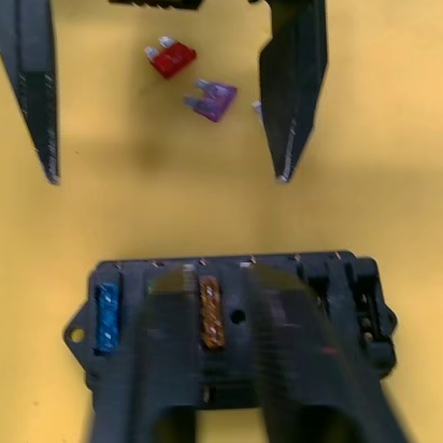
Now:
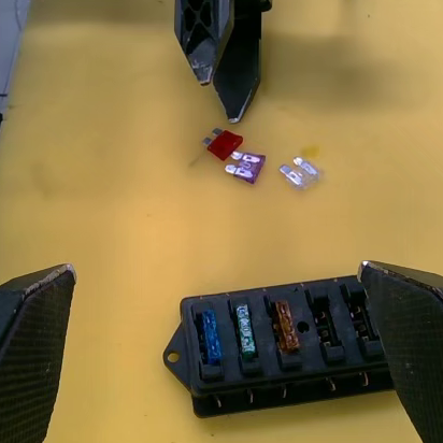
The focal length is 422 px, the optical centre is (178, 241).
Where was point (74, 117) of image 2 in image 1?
hidden
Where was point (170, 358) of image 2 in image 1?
[74, 337]
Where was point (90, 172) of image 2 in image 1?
hidden
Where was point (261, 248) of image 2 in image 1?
[213, 206]
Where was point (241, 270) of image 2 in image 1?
[183, 231]
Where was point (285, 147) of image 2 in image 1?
hidden
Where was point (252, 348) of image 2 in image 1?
hidden
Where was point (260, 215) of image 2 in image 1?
[218, 163]
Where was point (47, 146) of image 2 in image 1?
out of view
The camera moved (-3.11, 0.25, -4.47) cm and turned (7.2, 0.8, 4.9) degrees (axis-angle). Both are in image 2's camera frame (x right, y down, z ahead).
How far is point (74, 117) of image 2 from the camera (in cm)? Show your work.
Same point in image 1: hidden, so can't triangulate
Estimated depth ≈ 25.3 cm
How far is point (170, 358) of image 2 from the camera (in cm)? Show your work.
Same point in image 1: (74, 337)
Lens distortion: small
Corrected for the turn = (74, 337) rotated by (-7.2, -0.8, -4.9) degrees = (75, 404)
Disparity in x = 75 − 170 = -95 px
Pixels from centre = 75 − 178 = -103 px
Depth = (focal length × move right − pixels from centre × move ahead) ÷ disparity = (422 × (-3.11) − (-103) × (-4.47)) ÷ (-95) = (-1312.42 − 460.41) ÷ (-95) = -1772.83 ÷ (-95) = 18.7 cm
